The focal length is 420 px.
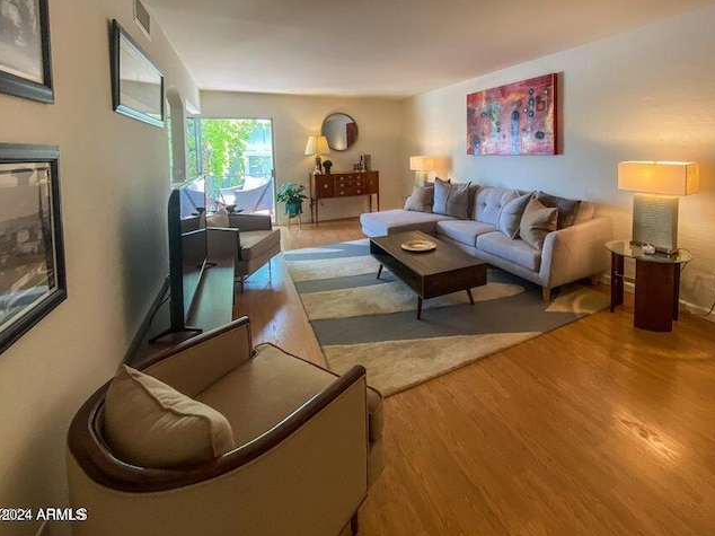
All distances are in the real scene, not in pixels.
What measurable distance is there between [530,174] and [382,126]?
12.6ft

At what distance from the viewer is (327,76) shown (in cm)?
531

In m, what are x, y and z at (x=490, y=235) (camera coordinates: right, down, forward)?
(1.36, -0.33, 4.35)

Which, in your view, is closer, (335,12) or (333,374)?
(333,374)

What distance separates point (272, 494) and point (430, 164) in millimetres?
6167

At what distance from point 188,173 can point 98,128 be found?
421cm

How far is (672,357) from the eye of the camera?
2.64m

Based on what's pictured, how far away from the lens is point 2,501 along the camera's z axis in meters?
1.04

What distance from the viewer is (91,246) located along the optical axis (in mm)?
1785

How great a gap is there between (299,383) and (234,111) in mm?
6323

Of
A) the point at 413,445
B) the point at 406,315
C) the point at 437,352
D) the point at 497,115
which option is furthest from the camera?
the point at 497,115

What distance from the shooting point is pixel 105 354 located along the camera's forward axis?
191cm

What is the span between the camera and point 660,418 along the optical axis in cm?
207

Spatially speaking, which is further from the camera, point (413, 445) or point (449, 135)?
point (449, 135)

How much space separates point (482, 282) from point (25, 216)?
2.97m

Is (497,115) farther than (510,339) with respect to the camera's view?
Yes

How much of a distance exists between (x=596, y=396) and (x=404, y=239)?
2329 millimetres

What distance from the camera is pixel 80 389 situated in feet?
5.20

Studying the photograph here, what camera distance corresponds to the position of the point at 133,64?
2.52 m

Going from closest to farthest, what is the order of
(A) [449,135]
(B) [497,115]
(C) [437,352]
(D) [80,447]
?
(D) [80,447]
(C) [437,352]
(B) [497,115]
(A) [449,135]

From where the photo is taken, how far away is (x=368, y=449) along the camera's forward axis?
1.44 meters

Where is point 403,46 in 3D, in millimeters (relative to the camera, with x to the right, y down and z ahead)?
(422, -2037, 3913)

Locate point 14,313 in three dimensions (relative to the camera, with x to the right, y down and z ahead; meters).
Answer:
(-0.88, 0.12, 1.09)
